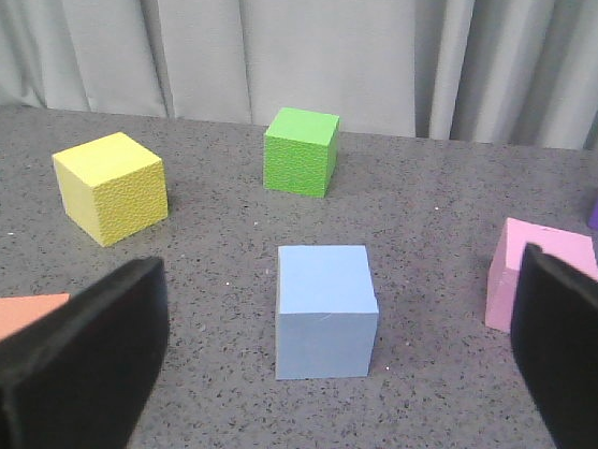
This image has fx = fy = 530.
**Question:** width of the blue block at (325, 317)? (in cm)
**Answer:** approx. 6.0 cm

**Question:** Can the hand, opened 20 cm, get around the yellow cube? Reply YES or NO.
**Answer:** YES

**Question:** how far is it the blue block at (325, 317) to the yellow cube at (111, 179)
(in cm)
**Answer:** approx. 20.5 cm

